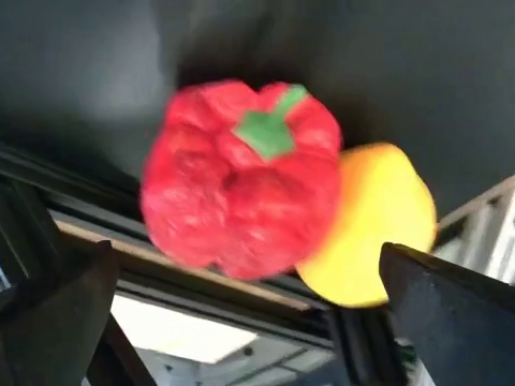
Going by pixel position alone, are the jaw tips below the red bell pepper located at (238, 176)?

Yes.

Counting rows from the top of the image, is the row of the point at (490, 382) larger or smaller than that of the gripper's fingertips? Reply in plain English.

The row number is larger for the point at (490, 382).

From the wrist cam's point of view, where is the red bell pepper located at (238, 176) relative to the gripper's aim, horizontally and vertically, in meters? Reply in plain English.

0.004 metres to the left and 0.024 metres up, roughly.

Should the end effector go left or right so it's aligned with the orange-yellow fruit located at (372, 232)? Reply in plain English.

That's right.

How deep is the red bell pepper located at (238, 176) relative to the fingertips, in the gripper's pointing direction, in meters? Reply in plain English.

Roughly 0.009 metres.

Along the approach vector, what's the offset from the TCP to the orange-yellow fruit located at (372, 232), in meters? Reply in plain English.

That'd be 0.025 metres.

